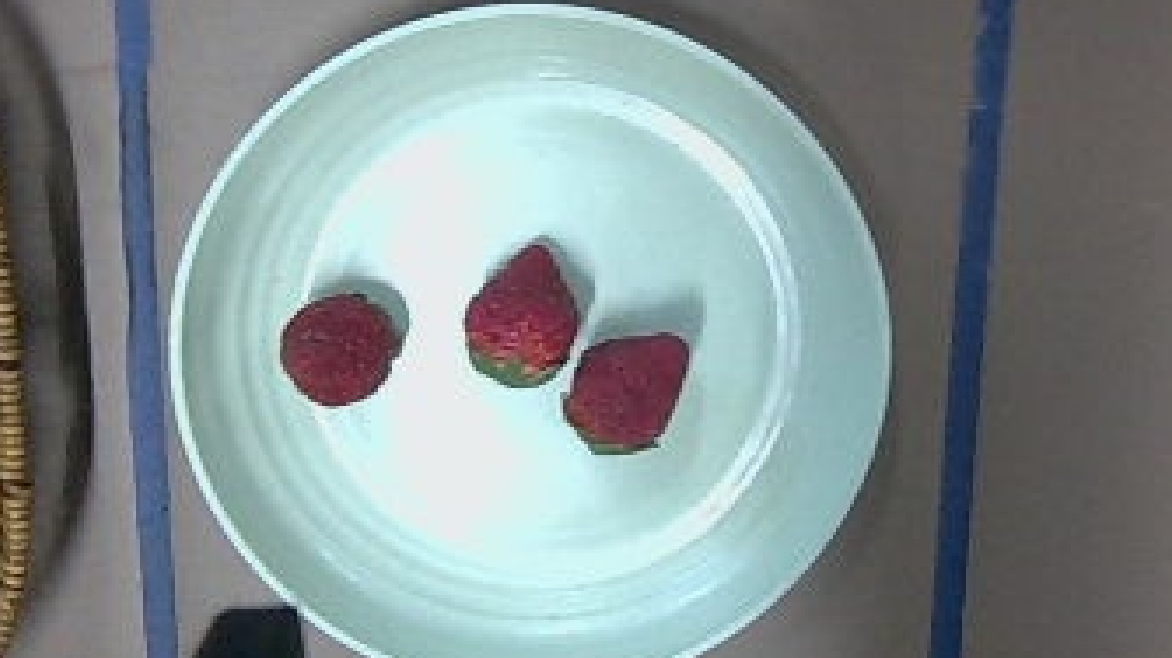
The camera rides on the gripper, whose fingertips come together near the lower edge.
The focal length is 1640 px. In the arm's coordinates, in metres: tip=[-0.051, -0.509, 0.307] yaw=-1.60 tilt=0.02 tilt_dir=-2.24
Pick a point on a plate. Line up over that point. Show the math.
Plate: at (722, 155)
Where the gripper would land: (727, 160)
Error right in the image ≈ -0.001 m
Error up in the image ≈ 0.001 m
Image right, in the arm's axes = (cos(yaw), sin(yaw)) = (cos(-1.60), sin(-1.60)) = (-0.029, -1.000)
Image up, in the arm's axes = (-sin(yaw), cos(yaw)) = (1.000, -0.029)
Move = error right × image right + error up × image up = -0.001 × (-0.029, -1.000) + 0.001 × (1.000, -0.029) = (0.001, 0.001) m
Target = tip + move = (-0.051, -0.509) + (0.001, 0.001) = (-0.050, -0.508) m
Distance to move = √(0.001² + 0.001²) = 0.001 m
Lined up before the move (within 0.02 m)? 0.001 < 0.02, so yes
